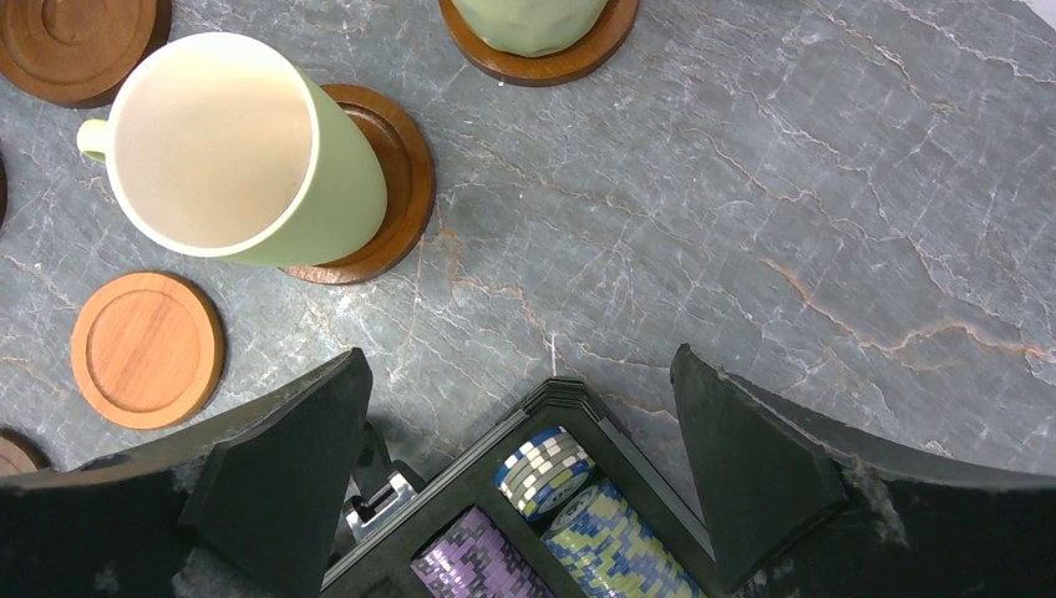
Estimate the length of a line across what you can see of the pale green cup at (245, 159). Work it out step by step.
Physical size ≈ 7.9 cm
Endpoints: (161, 244), (318, 87)
Size in the image = sqrt((318 - 161)^2 + (244 - 87)^2) = 222 px
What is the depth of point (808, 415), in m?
0.097
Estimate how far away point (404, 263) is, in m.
0.298
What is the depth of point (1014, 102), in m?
0.273
